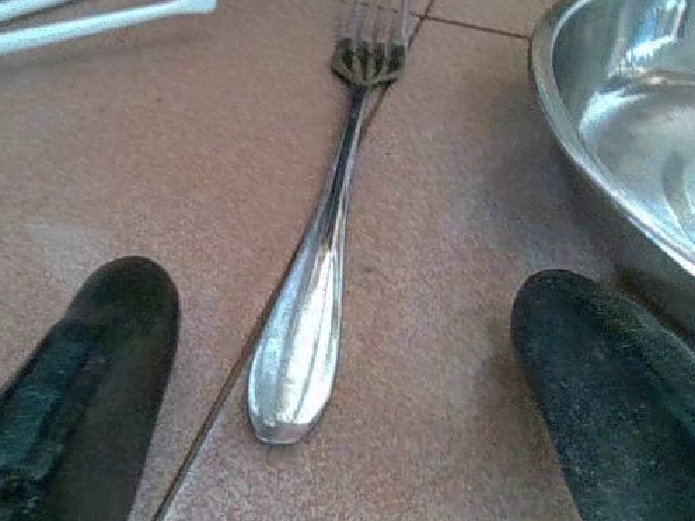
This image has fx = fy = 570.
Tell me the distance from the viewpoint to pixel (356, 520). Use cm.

Its depth is about 9.3 cm.

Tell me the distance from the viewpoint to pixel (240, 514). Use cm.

Its depth is about 9.2 cm.

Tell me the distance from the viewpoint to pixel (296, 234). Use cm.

Its depth is about 13.5 cm.

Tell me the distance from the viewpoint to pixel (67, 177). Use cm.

Its depth is about 14.3 cm.

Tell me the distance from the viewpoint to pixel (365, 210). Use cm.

Its depth is about 14.2 cm.

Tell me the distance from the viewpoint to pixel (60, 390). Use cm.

Its depth is about 6.3 cm.

